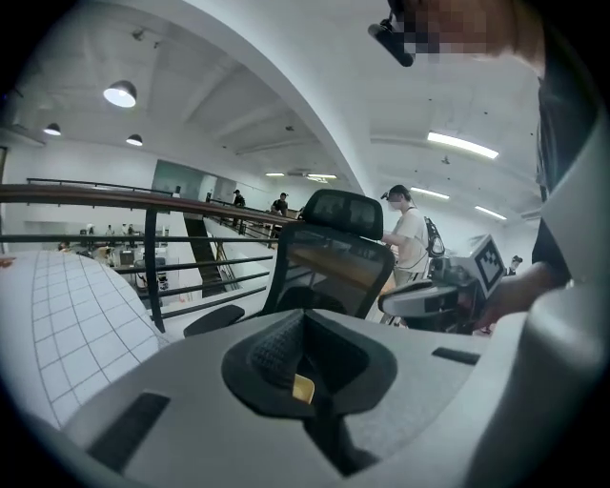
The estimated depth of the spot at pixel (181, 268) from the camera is 73.5 cm.
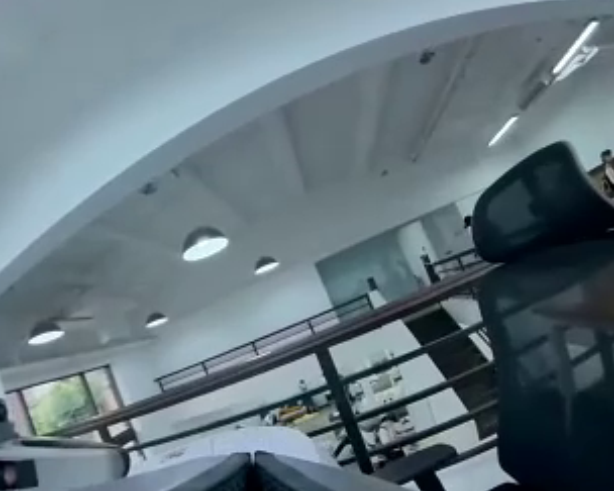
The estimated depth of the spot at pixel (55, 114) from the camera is 163.2 cm.
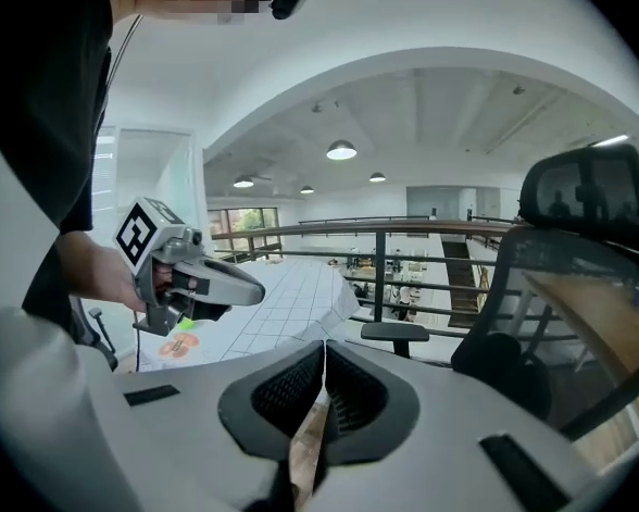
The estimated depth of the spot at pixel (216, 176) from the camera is 407.6 cm.
